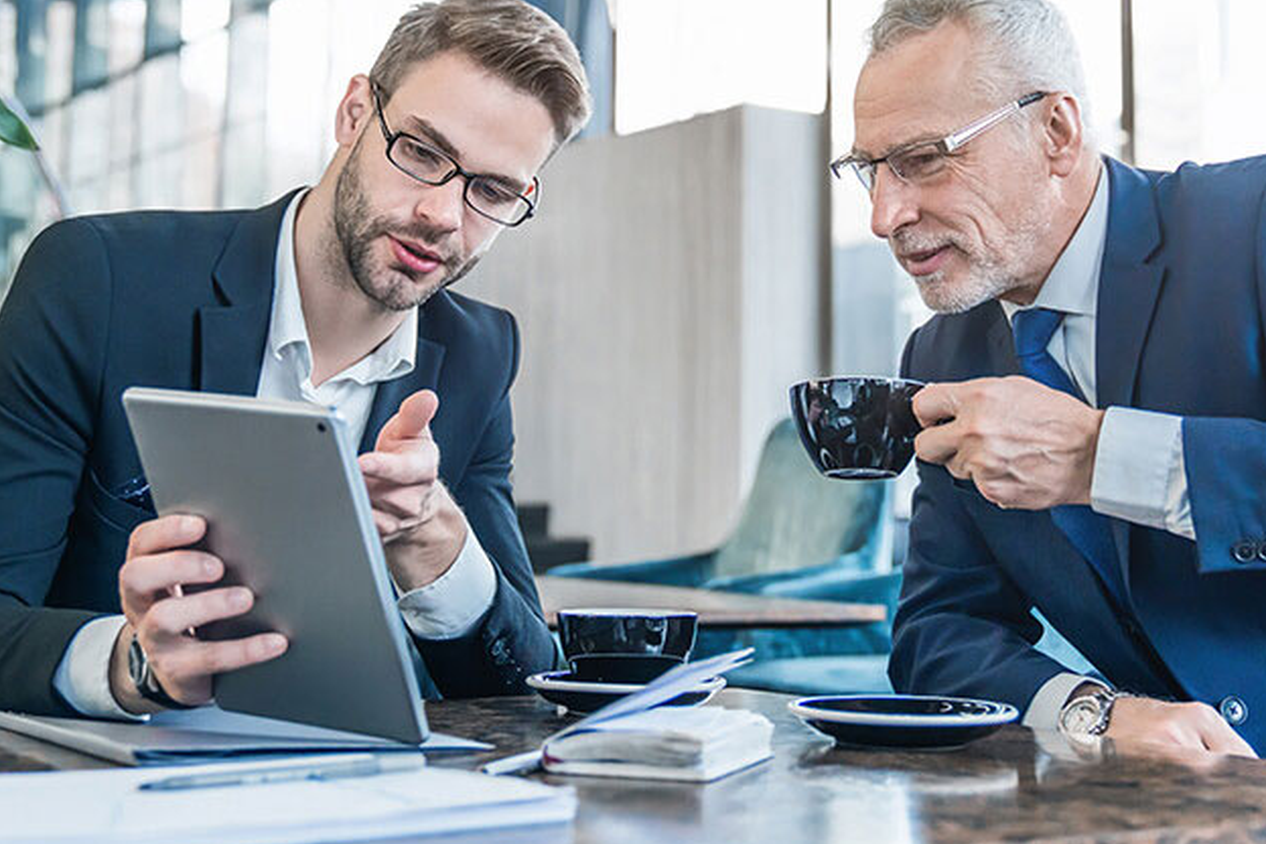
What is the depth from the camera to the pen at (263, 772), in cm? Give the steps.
Edges: (137, 783), (425, 760)
Actual span across the view ≈ 15.4 cm
Apparent span = sqrt((425 - 137)^2 + (783 - 760)^2) = 289 px
Focal length ≈ 1630 px
Distance from the camera = focal length * actual span / apparent span = 1630 * 15.4 / 289 = 86.9 cm
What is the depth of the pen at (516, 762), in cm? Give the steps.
Edges: (482, 770), (542, 759)
Actual span across the view ≈ 3.7 cm
Apparent span = sqrt((542 - 482)^2 + (770 - 759)^2) = 61 px
Distance from the camera = focal length * actual span / apparent span = 1630 * 3.7 / 61 = 98.9 cm
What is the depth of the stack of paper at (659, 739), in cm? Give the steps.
Edges: (544, 748), (774, 747)
Actual span across the view ≈ 13.6 cm
Apparent span = sqrt((774 - 544)^2 + (748 - 747)^2) = 230 px
Distance from the camera = focal length * actual span / apparent span = 1630 * 13.6 / 230 = 96.4 cm
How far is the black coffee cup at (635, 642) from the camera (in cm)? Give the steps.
Edges: (558, 637), (696, 640)
Actual span across the view ≈ 10.8 cm
Apparent span = sqrt((696 - 558)^2 + (640 - 637)^2) = 138 px
Distance from the camera = focal length * actual span / apparent span = 1630 * 10.8 / 138 = 127.6 cm
